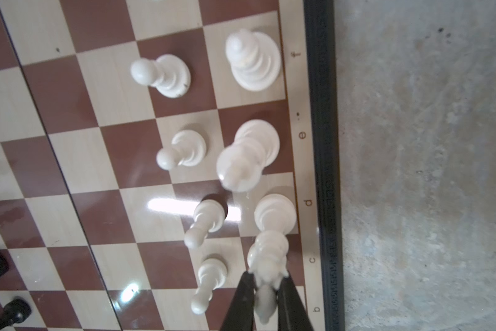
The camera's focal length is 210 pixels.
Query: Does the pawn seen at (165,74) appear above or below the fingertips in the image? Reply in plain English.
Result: In the image, the pawn seen at (165,74) is above the fingertips.
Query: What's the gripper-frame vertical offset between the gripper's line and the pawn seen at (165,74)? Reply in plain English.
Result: In the eye-in-hand camera, the up/down gap between the gripper's aim and the pawn seen at (165,74) is 0.080 metres up.
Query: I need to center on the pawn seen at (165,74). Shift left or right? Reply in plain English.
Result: Horizontally, the pawn seen at (165,74) is offset from the gripper to the left.
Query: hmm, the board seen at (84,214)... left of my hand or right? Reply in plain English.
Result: Relative to my fingers, the board seen at (84,214) is on my left.
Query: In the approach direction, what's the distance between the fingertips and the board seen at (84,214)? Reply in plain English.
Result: The remaining forward travel before the fingers are even with the board seen at (84,214) is 0.035 metres.
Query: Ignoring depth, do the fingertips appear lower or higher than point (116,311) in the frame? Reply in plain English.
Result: In the frame, the fingertips appear higher than point (116,311).
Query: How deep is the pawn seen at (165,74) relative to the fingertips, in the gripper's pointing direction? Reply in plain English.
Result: The remaining forward travel before the fingers are even with the pawn seen at (165,74) is 0.028 metres.
